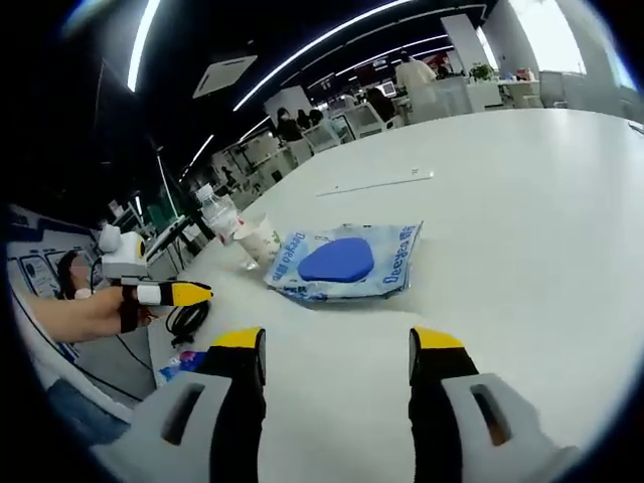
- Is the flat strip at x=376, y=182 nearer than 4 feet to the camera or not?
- yes
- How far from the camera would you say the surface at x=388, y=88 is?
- Roughly 8.6 feet.
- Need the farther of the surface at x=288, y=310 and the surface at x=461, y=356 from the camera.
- Probably the surface at x=288, y=310.
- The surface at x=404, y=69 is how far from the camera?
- The camera is 6.1 feet from the surface at x=404, y=69.
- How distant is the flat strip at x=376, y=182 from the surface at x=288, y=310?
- Looks like 1.0 feet.
